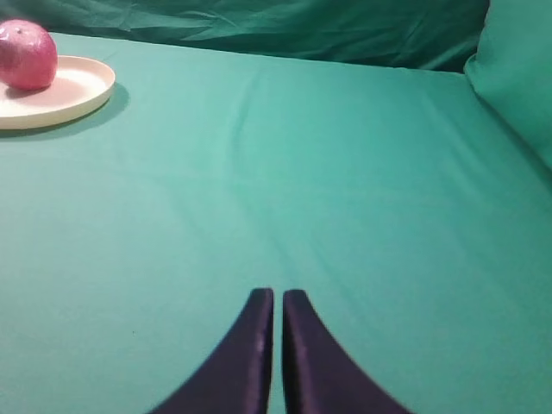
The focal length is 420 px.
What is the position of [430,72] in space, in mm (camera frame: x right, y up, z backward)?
(237, 195, -653)

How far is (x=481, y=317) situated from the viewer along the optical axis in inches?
11.38

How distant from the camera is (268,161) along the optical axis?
433 mm

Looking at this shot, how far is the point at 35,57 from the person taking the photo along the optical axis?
49.8 centimetres

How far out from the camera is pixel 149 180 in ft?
1.304

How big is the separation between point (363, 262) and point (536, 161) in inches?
10.25

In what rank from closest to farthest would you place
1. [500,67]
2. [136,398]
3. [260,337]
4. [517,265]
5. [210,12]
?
[260,337], [136,398], [517,265], [500,67], [210,12]

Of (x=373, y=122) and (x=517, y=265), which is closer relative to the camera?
(x=517, y=265)

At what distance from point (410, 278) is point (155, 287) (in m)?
0.184

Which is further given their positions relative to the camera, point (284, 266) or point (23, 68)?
point (23, 68)

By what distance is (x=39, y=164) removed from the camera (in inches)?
16.22

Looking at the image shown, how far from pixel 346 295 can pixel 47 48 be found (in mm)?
456

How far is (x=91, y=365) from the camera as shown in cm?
25.1

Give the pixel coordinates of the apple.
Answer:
(28, 56)

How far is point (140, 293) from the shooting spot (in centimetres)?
29.3

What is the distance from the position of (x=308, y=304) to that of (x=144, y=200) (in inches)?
11.68

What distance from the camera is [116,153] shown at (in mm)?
433

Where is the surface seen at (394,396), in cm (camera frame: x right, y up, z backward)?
(6.8, -11.1, -24.3)
